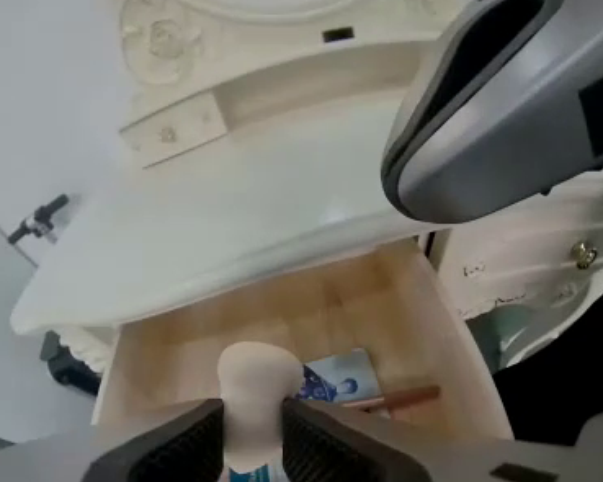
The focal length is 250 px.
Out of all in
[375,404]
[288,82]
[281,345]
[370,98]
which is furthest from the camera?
[288,82]

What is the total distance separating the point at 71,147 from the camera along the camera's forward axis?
42.0 centimetres

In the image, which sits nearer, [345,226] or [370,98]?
[345,226]

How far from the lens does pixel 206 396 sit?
0.700 ft

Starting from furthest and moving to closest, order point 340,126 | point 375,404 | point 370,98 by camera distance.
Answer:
point 370,98 → point 340,126 → point 375,404

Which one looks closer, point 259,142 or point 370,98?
point 259,142

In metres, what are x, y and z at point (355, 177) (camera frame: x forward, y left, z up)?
(0.214, -0.046, 0.054)

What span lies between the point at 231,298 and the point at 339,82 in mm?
431

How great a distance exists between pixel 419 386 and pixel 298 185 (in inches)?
8.40

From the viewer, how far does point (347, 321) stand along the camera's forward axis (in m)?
0.26

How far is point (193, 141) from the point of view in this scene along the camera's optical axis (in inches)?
14.56

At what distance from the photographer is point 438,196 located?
0.07m

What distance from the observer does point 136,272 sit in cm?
18.2

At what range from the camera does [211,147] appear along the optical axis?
36.0 cm

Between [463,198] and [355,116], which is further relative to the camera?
[355,116]

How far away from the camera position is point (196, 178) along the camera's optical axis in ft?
0.94

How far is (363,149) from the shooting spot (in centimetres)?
25.1

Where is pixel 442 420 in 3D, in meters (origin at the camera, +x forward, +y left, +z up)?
(0.173, -0.129, -0.148)

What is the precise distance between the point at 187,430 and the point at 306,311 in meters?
0.23

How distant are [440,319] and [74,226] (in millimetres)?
501

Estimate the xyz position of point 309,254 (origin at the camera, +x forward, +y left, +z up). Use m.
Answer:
(0.169, -0.006, -0.009)

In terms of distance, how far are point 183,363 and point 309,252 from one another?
21.2 centimetres

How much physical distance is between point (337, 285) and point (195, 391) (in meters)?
0.21
